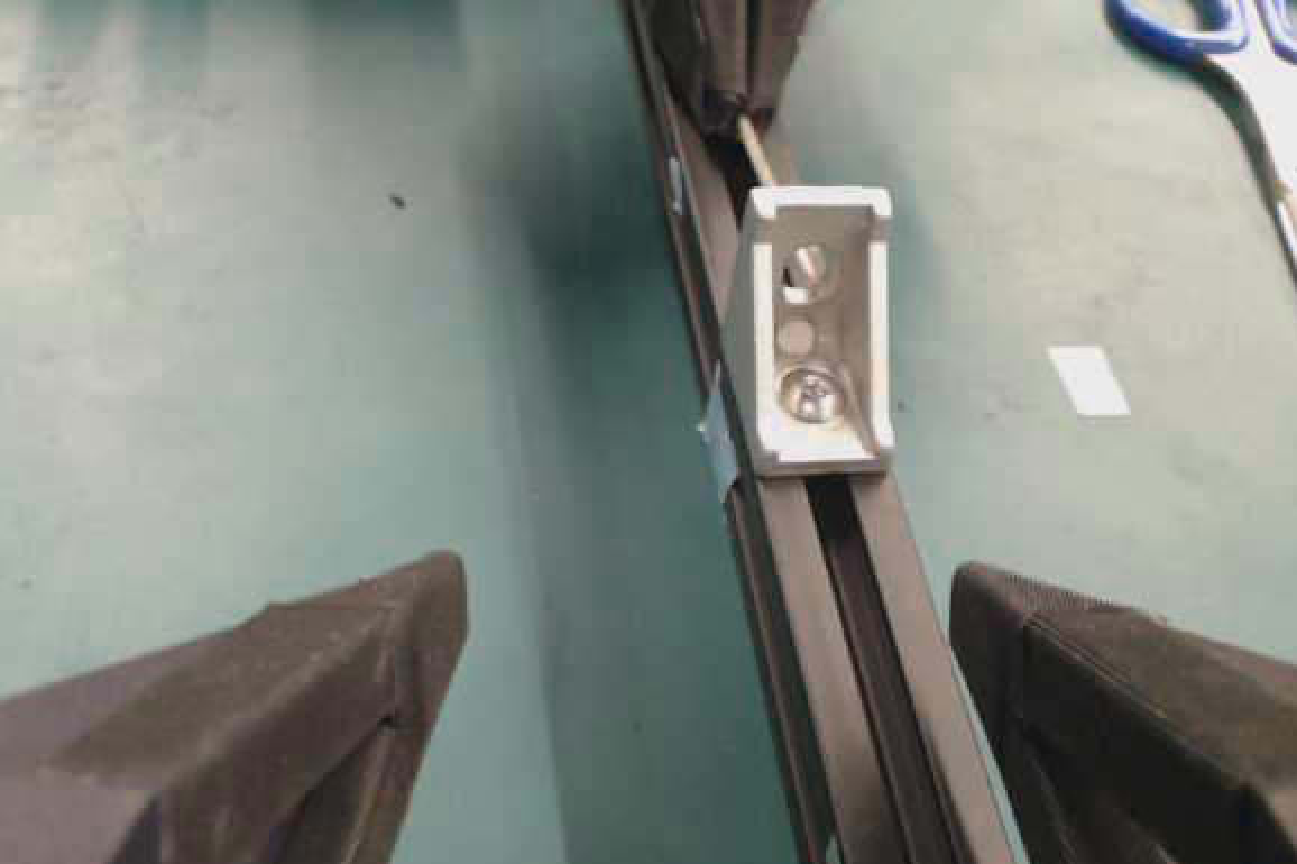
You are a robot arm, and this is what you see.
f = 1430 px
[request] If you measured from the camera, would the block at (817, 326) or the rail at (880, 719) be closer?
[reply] The rail is closer to the camera.
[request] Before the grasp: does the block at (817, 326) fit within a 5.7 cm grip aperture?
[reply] yes
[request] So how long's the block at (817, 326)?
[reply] Around 3.7 cm long.
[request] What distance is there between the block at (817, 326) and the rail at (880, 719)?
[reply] Approximately 5.8 cm.
